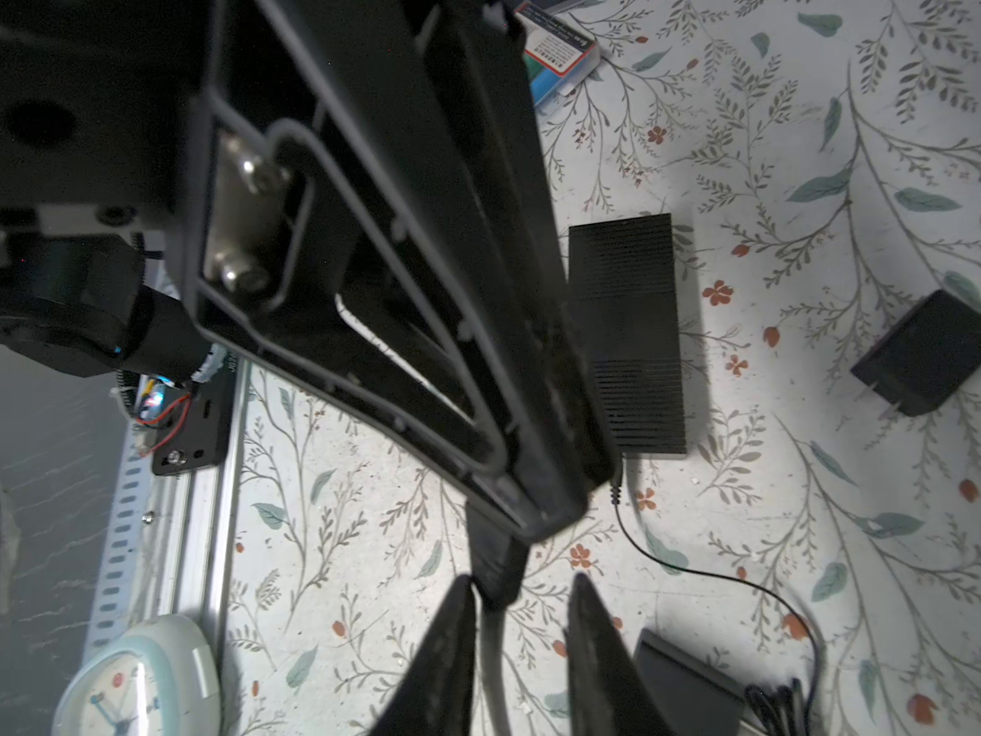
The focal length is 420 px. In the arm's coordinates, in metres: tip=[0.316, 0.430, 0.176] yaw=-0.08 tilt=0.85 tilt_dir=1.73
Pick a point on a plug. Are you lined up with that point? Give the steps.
Plug: pixel (496, 566)
Spot straight below the gripper: (518, 595)
Offset right in the picture ~ -0.001 m
Offset up in the picture ~ 0.007 m
Picture right, in the arm's axes = (cos(yaw), sin(yaw)) = (cos(-0.08), sin(-0.08)) = (0.997, -0.080)
Picture up, in the arm's axes = (-sin(yaw), cos(yaw)) = (0.080, 0.997)
Move = offset right * picture right + offset up * picture up = -0.001 * (0.997, -0.080) + 0.007 * (0.080, 0.997) = (0.000, 0.007) m
Target = tip + move = (0.316, 0.430) + (0.000, 0.007) = (0.316, 0.437) m
Distance to move = sqrt(0.000**2 + 0.007**2) = 0.007 m
Lined up (within 0.02 m)? 0.007 < 0.02, so yes
